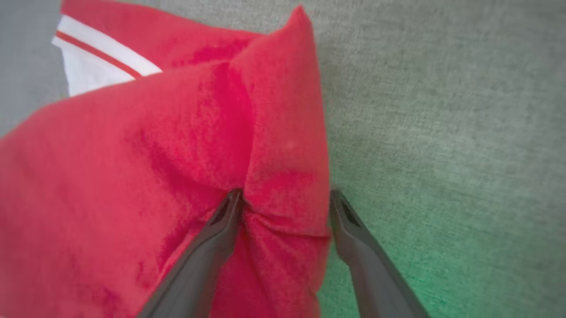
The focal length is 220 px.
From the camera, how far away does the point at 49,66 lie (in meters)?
0.16

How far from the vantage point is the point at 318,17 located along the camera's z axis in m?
0.10

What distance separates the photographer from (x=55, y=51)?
152 mm

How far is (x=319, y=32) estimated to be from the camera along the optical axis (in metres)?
0.10

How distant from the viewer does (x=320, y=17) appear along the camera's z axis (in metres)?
0.10

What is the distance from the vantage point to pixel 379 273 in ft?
0.22

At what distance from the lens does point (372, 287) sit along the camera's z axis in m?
0.07
